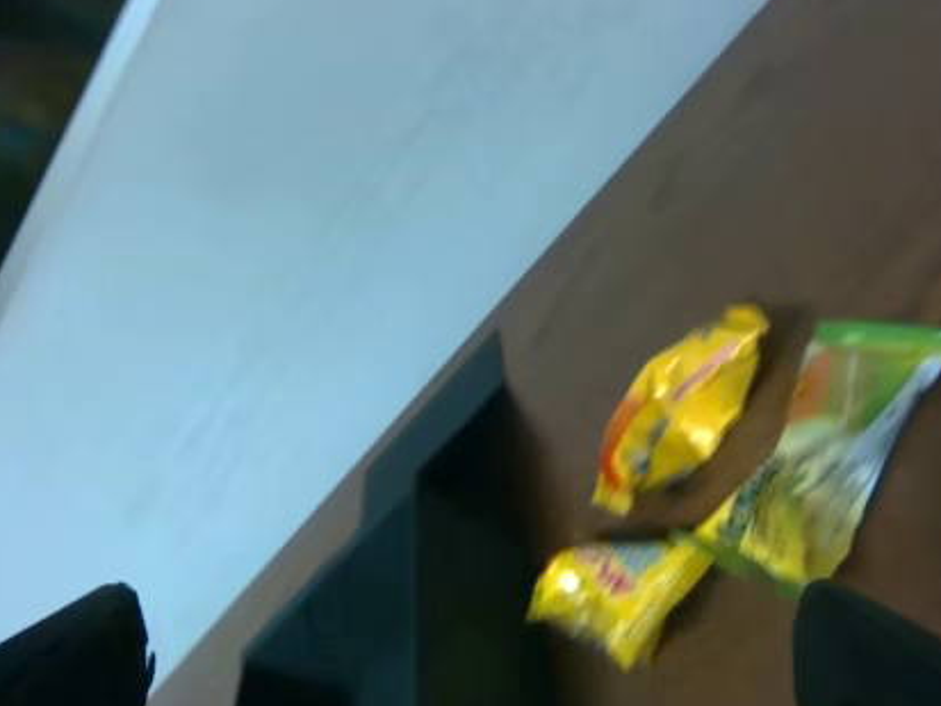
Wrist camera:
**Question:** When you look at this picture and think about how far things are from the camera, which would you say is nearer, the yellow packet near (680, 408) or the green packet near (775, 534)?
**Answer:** The green packet

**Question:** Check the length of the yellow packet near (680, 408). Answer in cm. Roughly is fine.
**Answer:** 11 cm

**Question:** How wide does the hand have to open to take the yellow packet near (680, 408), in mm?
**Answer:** 47 mm

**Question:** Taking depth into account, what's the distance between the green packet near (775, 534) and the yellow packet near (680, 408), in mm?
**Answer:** 91 mm

